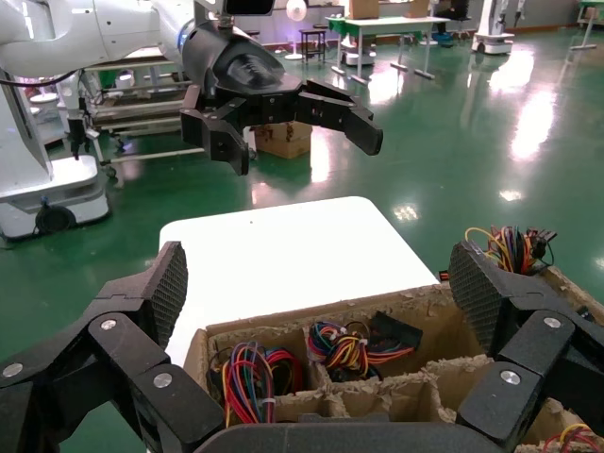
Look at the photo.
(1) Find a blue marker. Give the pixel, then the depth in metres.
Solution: No blue marker in view, so I can't say.
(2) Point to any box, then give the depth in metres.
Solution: (359,315), 0.43 metres
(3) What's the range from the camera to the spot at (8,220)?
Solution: Its depth is about 2.08 metres.
